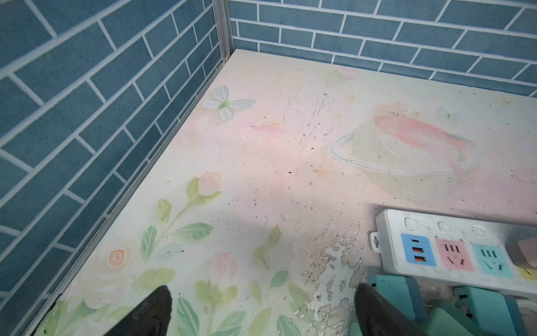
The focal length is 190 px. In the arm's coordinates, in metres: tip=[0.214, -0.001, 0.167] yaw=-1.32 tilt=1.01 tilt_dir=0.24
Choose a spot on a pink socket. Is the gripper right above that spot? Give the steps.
Pink socket: pixel (455, 255)
Where the gripper would land: (257, 301)
Error right in the image ≈ 0.246 m
Error up in the image ≈ 0.042 m
Image right, in the arm's axes = (cos(yaw), sin(yaw)) = (cos(-1.32), sin(-1.32)) = (0.248, -0.969)
Image up, in the arm's axes = (-sin(yaw), cos(yaw)) = (0.969, 0.248)
Move = error right × image right + error up × image up = 0.246 × (0.248, -0.969) + 0.042 × (0.969, 0.248) = (0.102, -0.228) m
Target = tip + move = (0.214, -0.001) + (0.102, -0.228) = (0.316, -0.229) m
Length of the move = √(0.102² + (-0.228)²) = 0.250 m
Lined up (within 0.02 m)? 0.250 ≥ 0.02, so no
